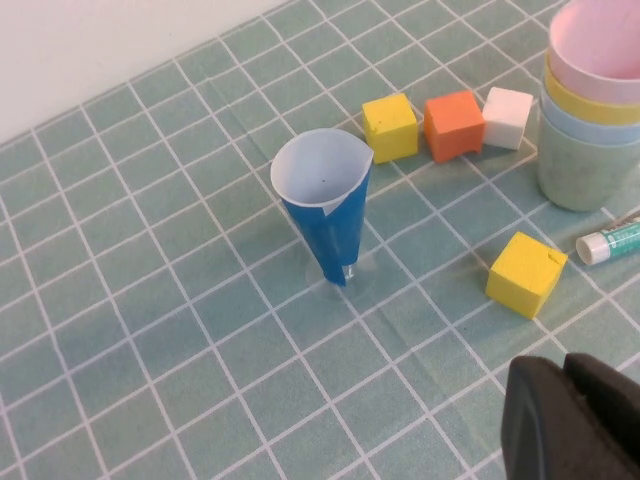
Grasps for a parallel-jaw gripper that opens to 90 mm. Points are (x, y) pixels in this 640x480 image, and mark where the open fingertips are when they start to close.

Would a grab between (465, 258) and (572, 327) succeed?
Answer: Yes

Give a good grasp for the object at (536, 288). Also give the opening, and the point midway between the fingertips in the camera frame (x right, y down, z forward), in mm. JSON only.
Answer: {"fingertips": [[483, 262], [564, 304]], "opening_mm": 58, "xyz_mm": [134, 24, 409]}

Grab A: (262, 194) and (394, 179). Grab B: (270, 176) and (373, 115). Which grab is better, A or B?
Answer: A

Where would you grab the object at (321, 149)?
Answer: [[261, 209], [395, 182]]

